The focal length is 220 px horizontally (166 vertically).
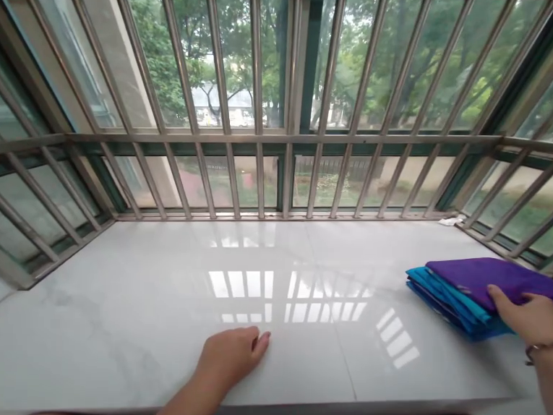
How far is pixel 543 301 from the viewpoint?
402mm

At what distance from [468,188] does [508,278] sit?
0.557 m

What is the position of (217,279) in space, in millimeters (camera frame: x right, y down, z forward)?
(-337, 543, 1259)

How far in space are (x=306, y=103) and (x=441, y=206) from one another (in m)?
0.812

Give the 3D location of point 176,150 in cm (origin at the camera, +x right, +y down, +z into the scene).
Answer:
(-36.1, -26.9, 80.4)

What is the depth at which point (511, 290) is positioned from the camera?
0.471 metres

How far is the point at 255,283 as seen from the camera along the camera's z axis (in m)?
1.329

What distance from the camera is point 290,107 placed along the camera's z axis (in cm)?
67.2

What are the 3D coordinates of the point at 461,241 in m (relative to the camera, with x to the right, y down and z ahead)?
(0.747, 0.182, 0.912)

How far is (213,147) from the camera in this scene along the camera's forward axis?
84.1cm

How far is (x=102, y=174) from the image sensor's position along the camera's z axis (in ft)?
2.895

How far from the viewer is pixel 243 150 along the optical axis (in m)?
0.834

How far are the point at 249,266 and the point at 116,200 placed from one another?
2.512 ft

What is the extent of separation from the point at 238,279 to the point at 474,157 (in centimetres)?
132.0

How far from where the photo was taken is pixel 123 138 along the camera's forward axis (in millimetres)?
708

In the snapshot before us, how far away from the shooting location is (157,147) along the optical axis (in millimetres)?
797
